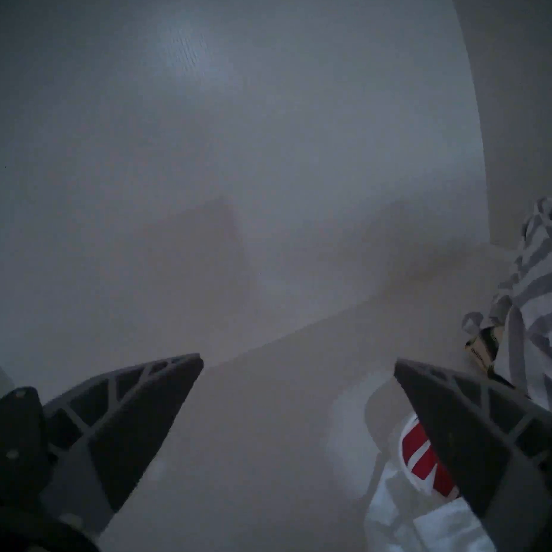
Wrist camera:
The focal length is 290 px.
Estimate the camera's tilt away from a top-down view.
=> 67°
